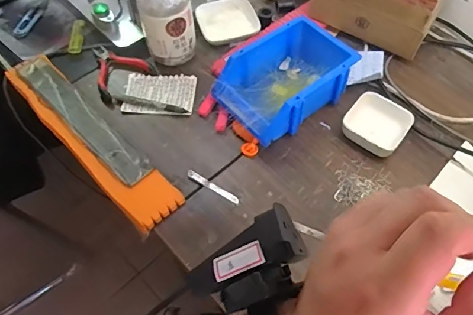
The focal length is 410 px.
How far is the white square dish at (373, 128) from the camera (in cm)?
58.7
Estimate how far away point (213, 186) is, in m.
0.54
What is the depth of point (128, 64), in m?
0.64
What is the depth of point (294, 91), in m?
0.56
